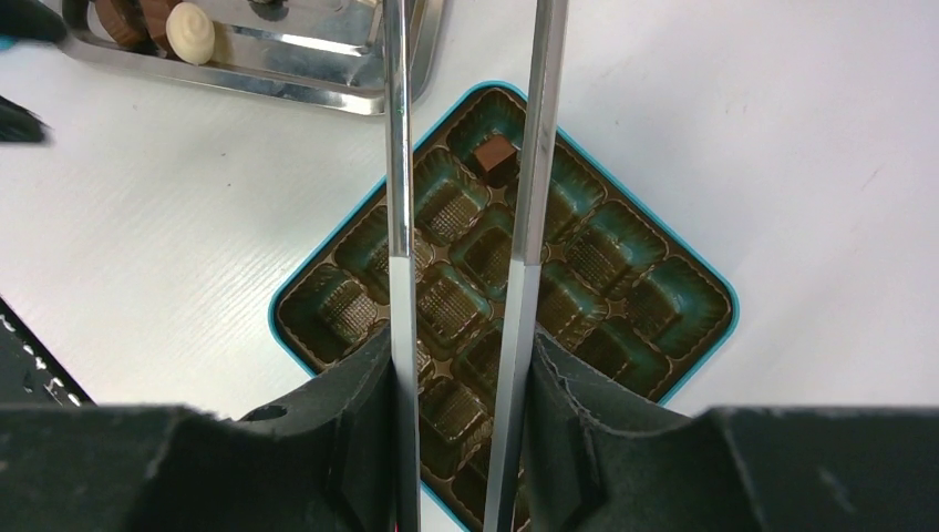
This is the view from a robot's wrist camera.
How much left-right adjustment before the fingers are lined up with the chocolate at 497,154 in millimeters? right 18 mm
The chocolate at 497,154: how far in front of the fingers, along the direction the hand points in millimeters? around 133 mm
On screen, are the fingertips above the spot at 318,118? no
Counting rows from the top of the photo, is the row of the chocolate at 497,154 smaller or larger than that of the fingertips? smaller
